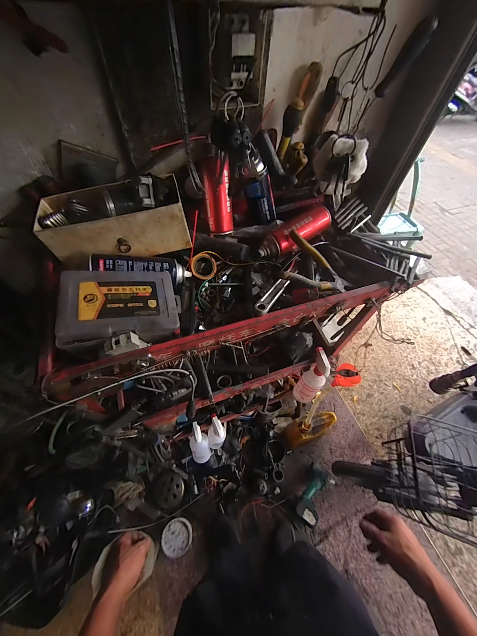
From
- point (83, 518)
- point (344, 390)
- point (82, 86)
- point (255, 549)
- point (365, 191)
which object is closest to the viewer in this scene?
point (82, 86)

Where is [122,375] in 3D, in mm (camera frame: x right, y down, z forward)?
(-178, 89, 362)

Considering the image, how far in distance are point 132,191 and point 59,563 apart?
122.9 centimetres

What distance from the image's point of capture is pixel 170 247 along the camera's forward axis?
0.471 meters

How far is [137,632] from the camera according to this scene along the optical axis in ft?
2.812

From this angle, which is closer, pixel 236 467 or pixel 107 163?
pixel 107 163

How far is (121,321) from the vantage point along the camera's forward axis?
0.341 m

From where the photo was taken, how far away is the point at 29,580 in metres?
0.793

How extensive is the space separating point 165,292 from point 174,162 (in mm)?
268

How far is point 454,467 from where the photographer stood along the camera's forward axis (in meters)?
0.775

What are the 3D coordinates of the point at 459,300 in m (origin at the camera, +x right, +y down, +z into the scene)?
(1.757, -0.142, 1.869)

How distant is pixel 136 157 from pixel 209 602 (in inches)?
29.18

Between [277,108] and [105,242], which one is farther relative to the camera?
[277,108]

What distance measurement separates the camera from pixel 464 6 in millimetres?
407

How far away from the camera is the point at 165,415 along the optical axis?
2.024 ft

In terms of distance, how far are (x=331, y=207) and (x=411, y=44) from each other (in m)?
0.274

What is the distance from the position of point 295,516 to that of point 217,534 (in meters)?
0.353

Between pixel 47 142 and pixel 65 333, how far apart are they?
0.354 meters

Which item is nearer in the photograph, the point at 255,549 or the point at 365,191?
the point at 365,191

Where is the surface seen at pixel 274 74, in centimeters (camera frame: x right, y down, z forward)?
(6.7, -45.0, 43.6)

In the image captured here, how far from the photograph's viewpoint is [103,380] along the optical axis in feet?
1.159

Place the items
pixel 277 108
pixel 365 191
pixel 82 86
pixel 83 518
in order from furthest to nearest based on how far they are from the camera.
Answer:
pixel 83 518, pixel 365 191, pixel 277 108, pixel 82 86

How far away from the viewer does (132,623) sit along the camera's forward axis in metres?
0.866
